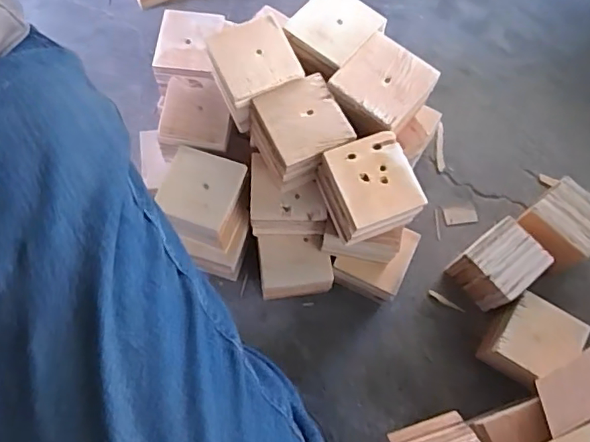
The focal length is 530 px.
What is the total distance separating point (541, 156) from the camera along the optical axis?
855 mm

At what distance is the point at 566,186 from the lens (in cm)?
72.7

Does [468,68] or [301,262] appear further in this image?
[468,68]

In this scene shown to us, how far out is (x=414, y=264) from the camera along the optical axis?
76.7cm

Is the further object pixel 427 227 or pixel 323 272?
pixel 427 227

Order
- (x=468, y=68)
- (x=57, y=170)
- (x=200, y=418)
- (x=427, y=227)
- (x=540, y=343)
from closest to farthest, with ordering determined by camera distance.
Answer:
(x=200, y=418) < (x=57, y=170) < (x=540, y=343) < (x=427, y=227) < (x=468, y=68)

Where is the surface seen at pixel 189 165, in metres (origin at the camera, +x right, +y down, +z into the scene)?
(-0.127, -0.067, 0.638)

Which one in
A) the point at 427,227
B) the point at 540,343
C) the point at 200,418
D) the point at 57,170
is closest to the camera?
the point at 200,418

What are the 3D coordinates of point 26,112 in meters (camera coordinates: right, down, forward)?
(-0.150, -0.061, 0.293)

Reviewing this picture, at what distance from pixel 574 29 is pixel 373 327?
64.9 cm

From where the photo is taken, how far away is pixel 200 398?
0.244 meters

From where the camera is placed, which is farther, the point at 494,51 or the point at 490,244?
the point at 494,51

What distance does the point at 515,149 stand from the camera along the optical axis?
0.851 metres

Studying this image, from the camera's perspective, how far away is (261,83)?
1.934ft

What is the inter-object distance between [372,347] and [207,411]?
518 mm

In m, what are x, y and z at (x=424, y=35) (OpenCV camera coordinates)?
(0.221, -0.316, 0.913)

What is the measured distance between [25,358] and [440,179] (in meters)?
0.685

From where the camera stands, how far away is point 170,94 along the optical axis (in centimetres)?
67.1

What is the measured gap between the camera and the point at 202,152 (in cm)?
64.6

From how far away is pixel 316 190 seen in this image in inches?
24.83

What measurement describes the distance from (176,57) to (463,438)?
58.3 centimetres

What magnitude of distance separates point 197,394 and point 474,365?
1.824 feet

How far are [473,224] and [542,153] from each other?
18.0 centimetres
